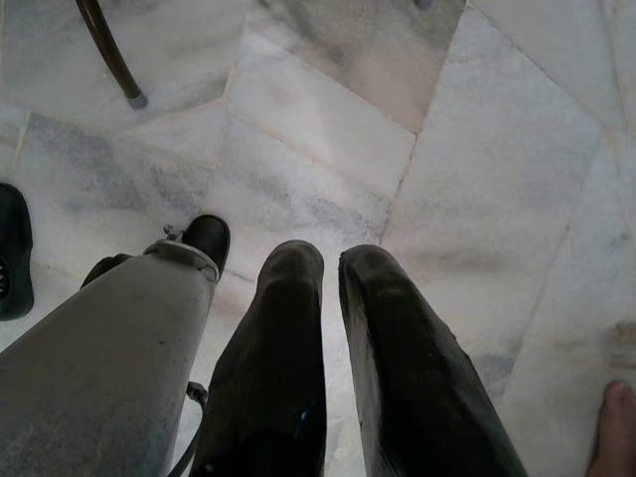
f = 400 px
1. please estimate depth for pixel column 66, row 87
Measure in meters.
Roughly 0.579 meters.
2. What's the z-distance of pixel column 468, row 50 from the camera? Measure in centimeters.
Roughly 65.6 centimeters.
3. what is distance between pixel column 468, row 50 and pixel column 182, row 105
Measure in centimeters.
Roughly 47.4 centimeters.
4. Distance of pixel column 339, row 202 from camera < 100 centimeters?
Yes.
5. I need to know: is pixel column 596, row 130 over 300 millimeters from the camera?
Yes.
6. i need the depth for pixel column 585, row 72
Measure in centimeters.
Roughly 69.4 centimeters.
